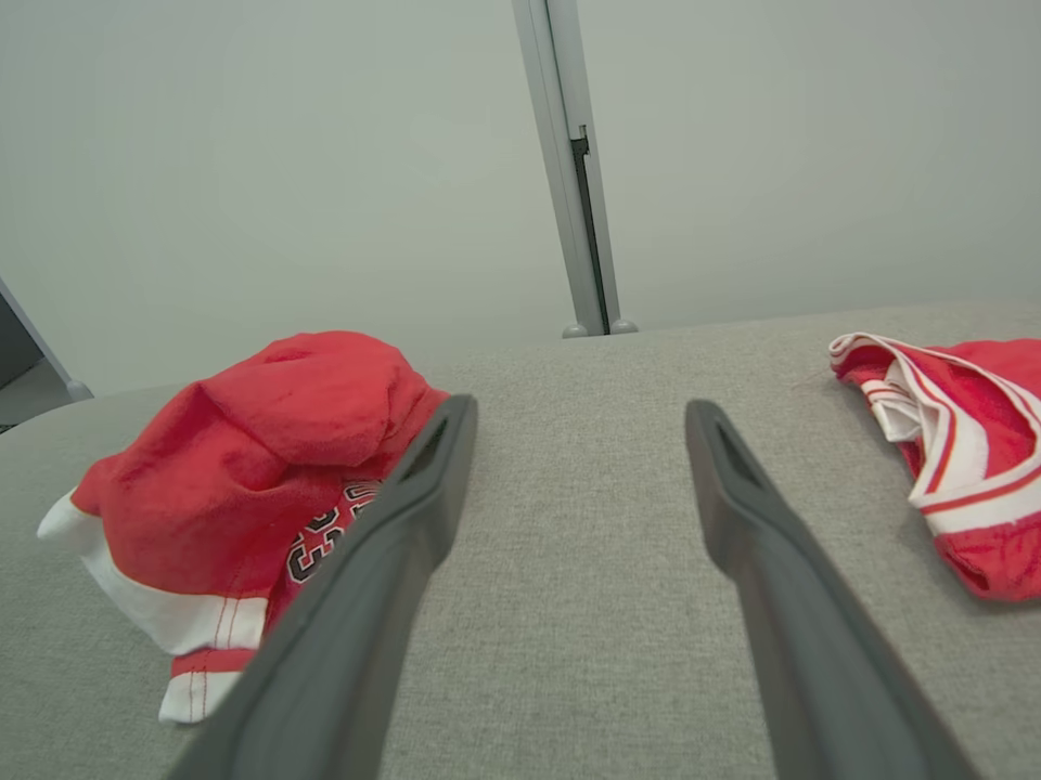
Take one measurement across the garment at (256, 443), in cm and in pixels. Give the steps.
Real span ≈ 16.3 cm
Opposite edges: (128, 615), (340, 331)
Apparent span = √((340 - 128)² + (615 - 331)²) = 354 px
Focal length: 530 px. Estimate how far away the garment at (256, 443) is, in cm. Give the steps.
Distance = focal length · real span / apparent span = 530 · 16.3 / 354 = 24.4 cm
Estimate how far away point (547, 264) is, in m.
0.716
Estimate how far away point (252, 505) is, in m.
0.216
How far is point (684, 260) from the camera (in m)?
0.689
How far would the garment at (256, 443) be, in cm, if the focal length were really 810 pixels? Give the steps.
Distance = focal length · real span / apparent span = 810 · 16.3 / 354 = 37.3 cm
